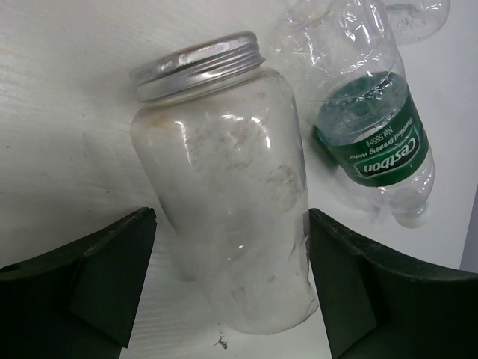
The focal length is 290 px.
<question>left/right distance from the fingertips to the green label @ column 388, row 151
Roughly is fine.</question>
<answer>Looks like 4 in right.</answer>
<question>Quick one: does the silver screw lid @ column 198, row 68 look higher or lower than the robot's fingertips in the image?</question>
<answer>In the image, the silver screw lid @ column 198, row 68 appears higher than the robot's fingertips.</answer>
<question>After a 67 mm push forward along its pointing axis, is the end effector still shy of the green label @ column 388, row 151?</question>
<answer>no</answer>
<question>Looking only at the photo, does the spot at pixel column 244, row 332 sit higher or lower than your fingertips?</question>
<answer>In the photo, the spot at pixel column 244, row 332 appears lower than the fingertips.</answer>
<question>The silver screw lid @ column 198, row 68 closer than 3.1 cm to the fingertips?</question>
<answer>no</answer>
